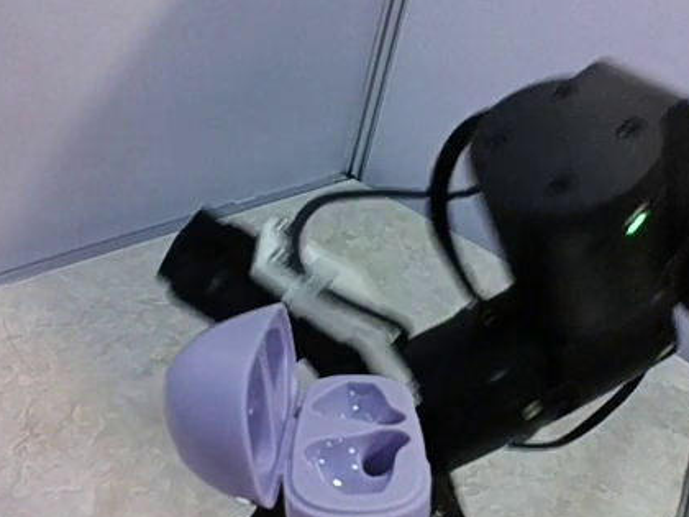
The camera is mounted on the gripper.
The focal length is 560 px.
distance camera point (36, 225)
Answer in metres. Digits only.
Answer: 0.601
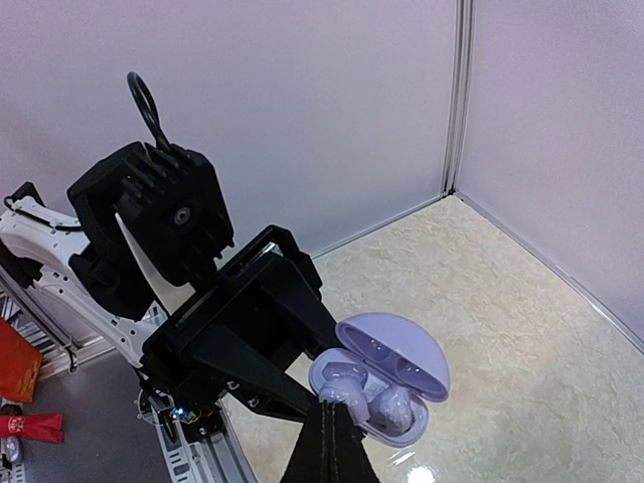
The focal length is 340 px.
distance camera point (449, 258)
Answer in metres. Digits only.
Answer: 0.702
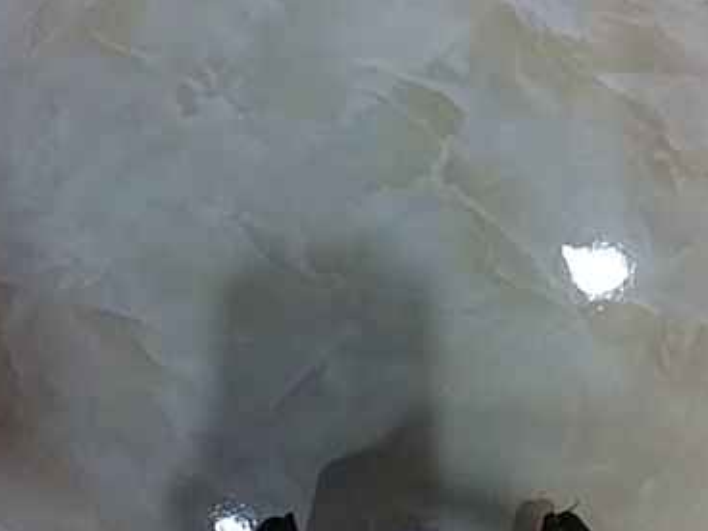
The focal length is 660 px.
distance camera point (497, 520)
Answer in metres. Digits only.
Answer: 0.102
